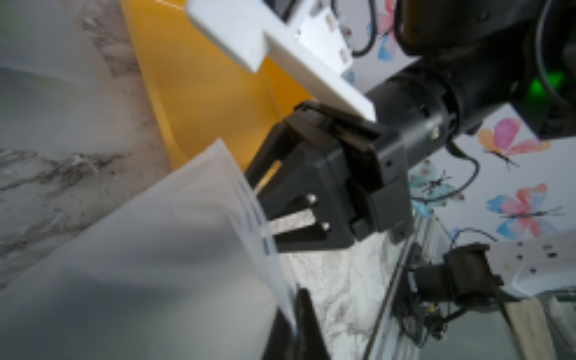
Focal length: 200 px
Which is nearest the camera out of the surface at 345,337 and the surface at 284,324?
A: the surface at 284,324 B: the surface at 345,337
A: the surface at 284,324
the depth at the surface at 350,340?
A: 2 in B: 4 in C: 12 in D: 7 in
C: 12 in
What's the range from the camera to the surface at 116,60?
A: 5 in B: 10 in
B: 10 in
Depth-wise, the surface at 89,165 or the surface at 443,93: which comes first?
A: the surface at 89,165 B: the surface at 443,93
B: the surface at 443,93
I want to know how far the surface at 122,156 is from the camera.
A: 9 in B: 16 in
A: 9 in
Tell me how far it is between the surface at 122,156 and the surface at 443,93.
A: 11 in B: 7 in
A: 11 in
